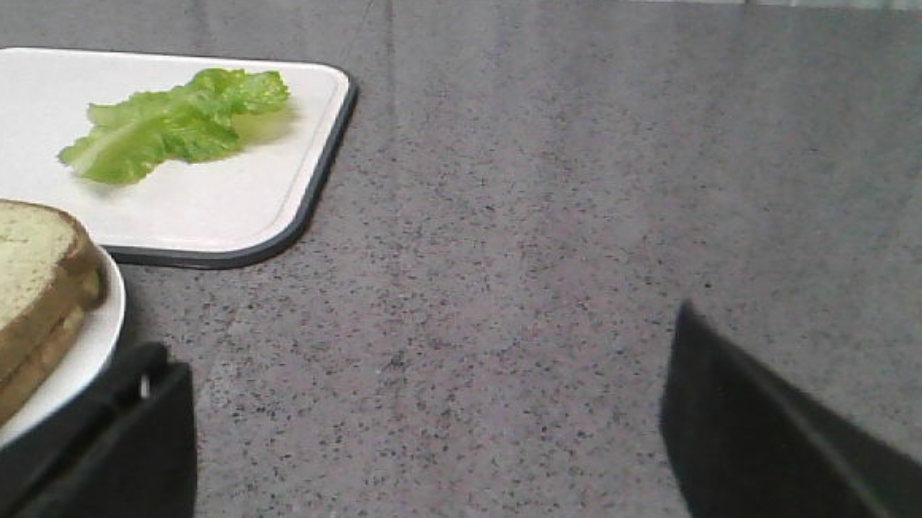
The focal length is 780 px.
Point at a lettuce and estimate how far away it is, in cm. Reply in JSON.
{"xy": [174, 124], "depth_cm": 50.5}
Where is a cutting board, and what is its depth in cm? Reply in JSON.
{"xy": [0, 135], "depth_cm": 52.5}
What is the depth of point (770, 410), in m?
0.087
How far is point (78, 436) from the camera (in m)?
0.086
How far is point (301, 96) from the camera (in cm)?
57.1
